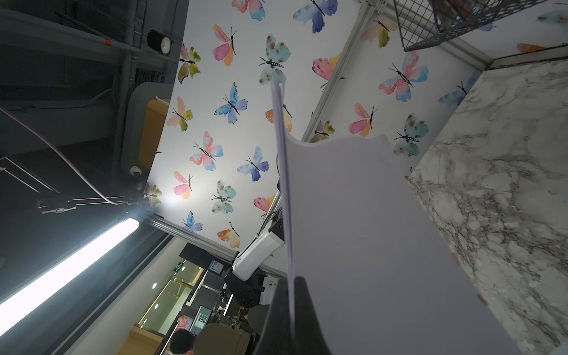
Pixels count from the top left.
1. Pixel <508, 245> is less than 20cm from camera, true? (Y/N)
N.
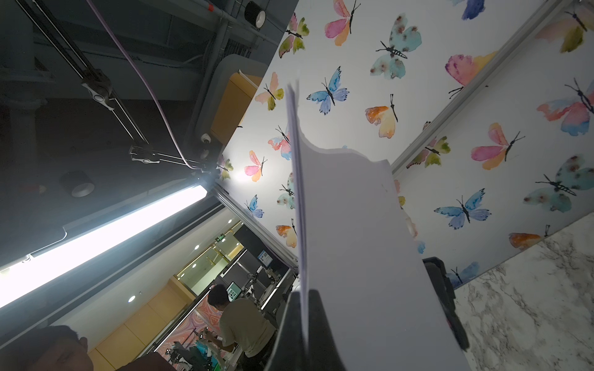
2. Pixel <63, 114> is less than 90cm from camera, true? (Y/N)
N.
